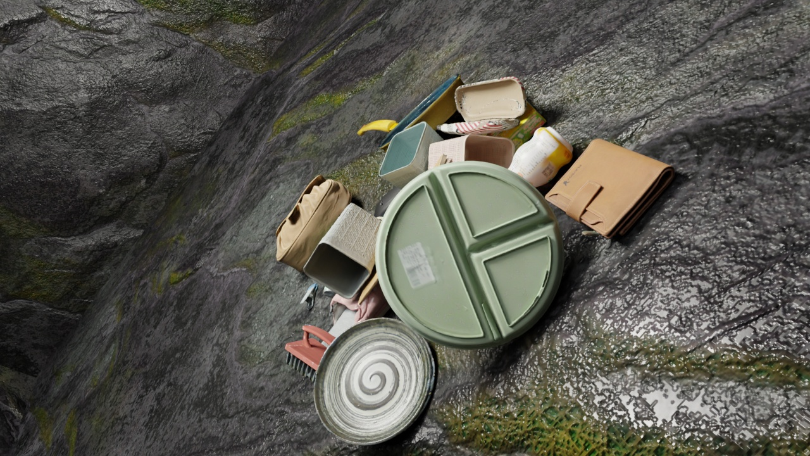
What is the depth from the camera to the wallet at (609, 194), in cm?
70.1
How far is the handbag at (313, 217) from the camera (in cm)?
121.6
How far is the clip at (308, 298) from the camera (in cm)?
114.4
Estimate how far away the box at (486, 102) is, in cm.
90.3
